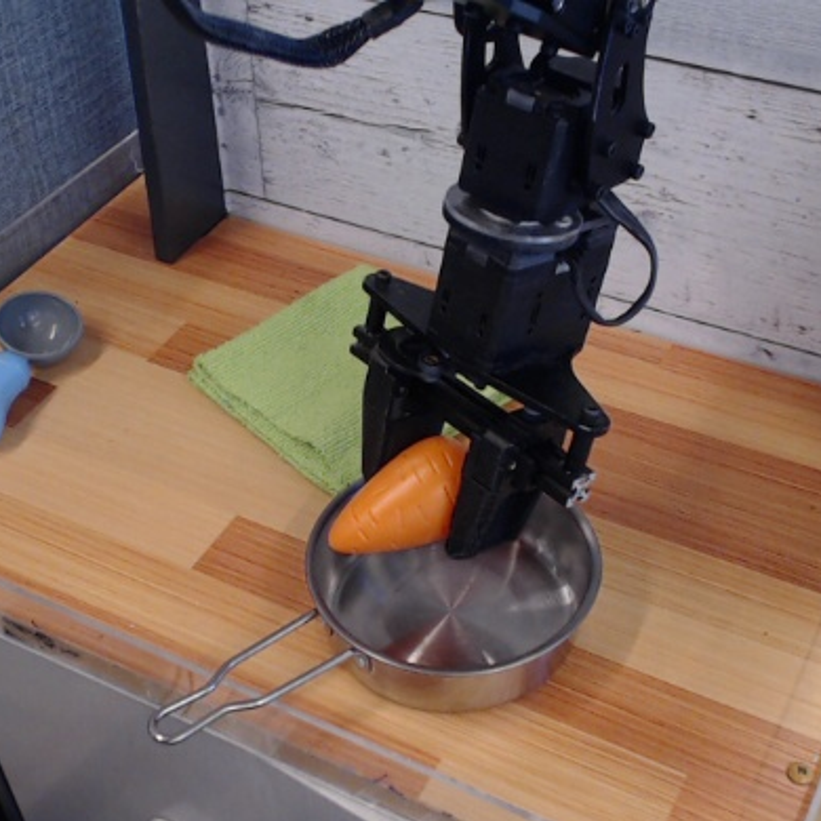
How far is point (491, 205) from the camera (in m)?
0.359
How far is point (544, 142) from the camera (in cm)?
34.2
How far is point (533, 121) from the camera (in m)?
0.342
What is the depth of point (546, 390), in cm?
37.5
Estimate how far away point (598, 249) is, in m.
0.383
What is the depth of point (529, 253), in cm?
36.2
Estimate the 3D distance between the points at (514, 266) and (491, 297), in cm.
1.2
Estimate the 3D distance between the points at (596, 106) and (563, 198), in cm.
3.3
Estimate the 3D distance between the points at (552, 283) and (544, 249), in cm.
2.1
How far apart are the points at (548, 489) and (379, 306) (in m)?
0.089
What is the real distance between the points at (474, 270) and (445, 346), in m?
0.027
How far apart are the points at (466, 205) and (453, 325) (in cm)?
3.8
